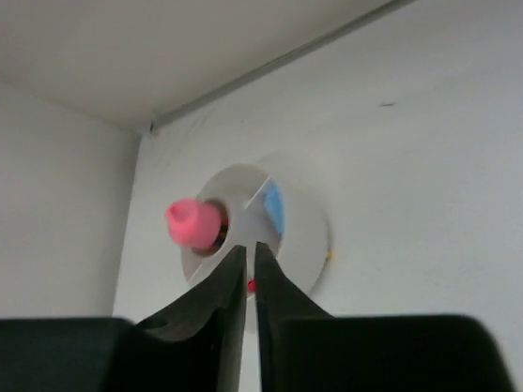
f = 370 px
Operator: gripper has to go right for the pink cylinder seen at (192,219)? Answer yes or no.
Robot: No
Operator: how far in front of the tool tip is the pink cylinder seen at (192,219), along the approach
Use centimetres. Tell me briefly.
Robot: Approximately 11.2 centimetres.
